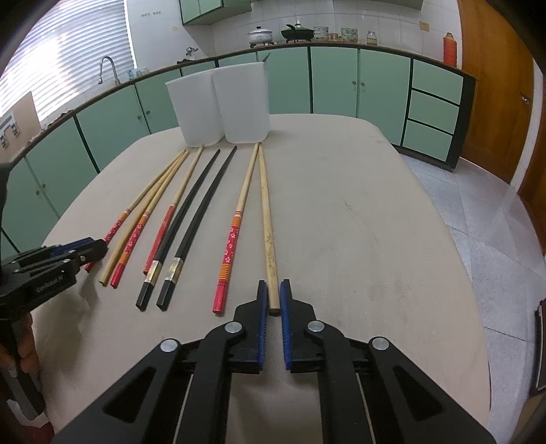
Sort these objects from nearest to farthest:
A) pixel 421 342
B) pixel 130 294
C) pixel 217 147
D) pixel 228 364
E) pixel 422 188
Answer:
pixel 228 364 → pixel 421 342 → pixel 130 294 → pixel 422 188 → pixel 217 147

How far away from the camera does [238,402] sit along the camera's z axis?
0.266ft

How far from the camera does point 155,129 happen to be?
4.245 feet

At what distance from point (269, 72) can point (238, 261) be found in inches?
71.43

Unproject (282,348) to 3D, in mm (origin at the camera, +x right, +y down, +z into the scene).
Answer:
(5, 63, 102)

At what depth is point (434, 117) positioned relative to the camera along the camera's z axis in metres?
0.937

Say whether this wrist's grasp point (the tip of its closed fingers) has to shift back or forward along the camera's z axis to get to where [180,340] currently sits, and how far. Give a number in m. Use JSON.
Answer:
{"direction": "back", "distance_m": 0.022}

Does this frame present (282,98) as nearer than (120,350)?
No

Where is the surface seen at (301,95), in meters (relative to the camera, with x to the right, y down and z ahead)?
(0.221, -1.089, 1.397)

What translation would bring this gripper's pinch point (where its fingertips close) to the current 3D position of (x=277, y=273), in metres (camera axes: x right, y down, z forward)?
(0.002, -0.010, 0.007)

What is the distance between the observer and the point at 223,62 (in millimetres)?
1451

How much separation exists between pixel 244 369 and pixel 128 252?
0.516ft

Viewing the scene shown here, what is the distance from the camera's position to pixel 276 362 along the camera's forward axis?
96 mm

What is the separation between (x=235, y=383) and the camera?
0.293 ft

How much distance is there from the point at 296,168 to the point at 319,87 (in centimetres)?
150.0

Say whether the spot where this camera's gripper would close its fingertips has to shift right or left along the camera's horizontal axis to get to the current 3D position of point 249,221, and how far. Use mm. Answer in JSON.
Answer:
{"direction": "left", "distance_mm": 21}

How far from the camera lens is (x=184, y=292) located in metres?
0.131

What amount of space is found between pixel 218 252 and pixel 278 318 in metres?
0.068

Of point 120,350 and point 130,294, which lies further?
point 130,294

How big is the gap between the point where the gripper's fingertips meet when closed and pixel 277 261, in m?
0.022

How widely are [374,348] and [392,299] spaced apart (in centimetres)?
6.3

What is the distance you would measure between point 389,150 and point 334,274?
22.5 cm

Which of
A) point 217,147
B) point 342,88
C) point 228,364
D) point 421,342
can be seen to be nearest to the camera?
point 228,364

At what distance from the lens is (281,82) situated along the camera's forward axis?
1.393 metres

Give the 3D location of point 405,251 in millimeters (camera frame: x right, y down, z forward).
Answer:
(100, 15, 136)

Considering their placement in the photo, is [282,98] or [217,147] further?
[282,98]

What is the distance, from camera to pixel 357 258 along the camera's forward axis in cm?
13.7
